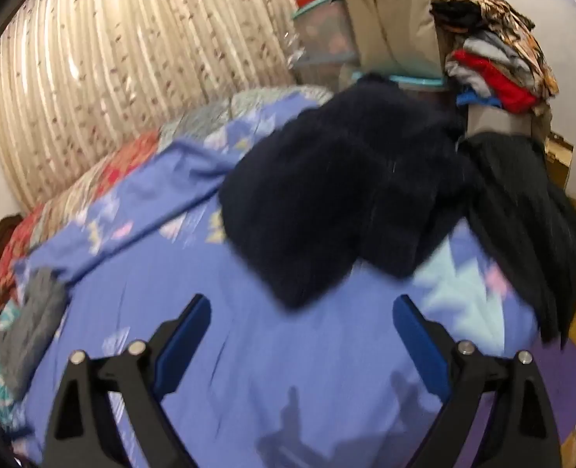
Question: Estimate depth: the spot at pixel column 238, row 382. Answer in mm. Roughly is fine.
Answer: From where the picture was taken, the spot at pixel column 238, row 382 is about 217 mm away.

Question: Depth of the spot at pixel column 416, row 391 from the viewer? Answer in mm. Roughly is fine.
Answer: From the viewpoint of this photo, the spot at pixel column 416, row 391 is 158 mm away.

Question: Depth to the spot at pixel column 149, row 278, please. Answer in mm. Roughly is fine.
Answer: The camera sees the spot at pixel column 149, row 278 at a depth of 419 mm.

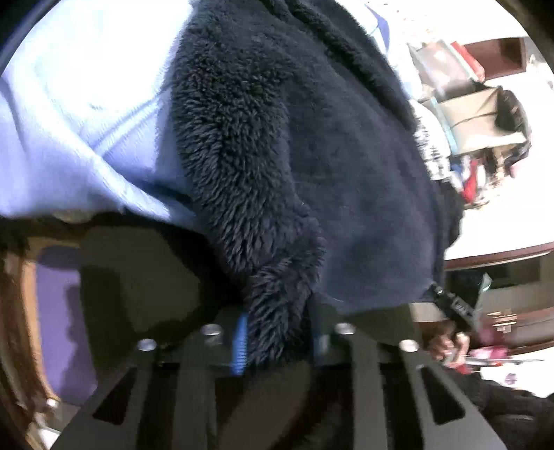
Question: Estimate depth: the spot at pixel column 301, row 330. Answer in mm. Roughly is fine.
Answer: From where the picture was taken, the spot at pixel column 301, row 330 is about 92 mm away.

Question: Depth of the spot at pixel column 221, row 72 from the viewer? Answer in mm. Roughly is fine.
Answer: From the viewpoint of this photo, the spot at pixel column 221, row 72 is 91 mm away.

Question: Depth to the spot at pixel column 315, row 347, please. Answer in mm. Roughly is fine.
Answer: The camera sees the spot at pixel column 315, row 347 at a depth of 68 mm.

